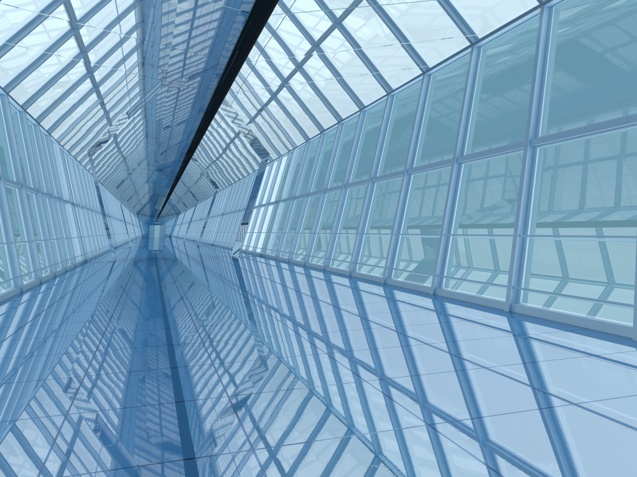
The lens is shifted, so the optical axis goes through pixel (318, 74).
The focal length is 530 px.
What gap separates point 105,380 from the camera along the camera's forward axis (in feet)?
13.3

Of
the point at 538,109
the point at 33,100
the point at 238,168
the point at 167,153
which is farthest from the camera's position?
the point at 238,168

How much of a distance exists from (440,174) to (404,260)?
7222 millimetres

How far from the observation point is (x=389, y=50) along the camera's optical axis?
9.31m

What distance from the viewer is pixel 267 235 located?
124 feet

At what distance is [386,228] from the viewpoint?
32.0m

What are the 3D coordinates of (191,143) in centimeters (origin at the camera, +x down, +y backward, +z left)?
(214, -1628, 391)

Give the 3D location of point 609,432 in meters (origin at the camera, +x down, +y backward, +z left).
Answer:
(1.93, -2.84, -1.57)

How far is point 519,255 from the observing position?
23.3 feet

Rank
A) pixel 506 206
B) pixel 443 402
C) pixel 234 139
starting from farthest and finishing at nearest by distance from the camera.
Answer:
1. pixel 506 206
2. pixel 234 139
3. pixel 443 402

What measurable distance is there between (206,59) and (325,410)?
5.65 metres

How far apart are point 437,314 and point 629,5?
2120 inches

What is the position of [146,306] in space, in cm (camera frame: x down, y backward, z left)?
(353, -801, 261)

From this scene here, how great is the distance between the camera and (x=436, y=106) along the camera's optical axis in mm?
40397

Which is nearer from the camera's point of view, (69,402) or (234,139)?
(69,402)

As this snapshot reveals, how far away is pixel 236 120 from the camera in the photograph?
13042 mm

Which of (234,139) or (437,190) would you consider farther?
(437,190)

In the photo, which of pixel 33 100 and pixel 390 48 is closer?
pixel 390 48

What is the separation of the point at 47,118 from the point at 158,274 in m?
5.74

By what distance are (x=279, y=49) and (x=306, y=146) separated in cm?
1383

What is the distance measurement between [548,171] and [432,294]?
39.1 meters

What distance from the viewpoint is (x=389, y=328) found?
5.88 meters

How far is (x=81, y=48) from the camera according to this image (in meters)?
8.64
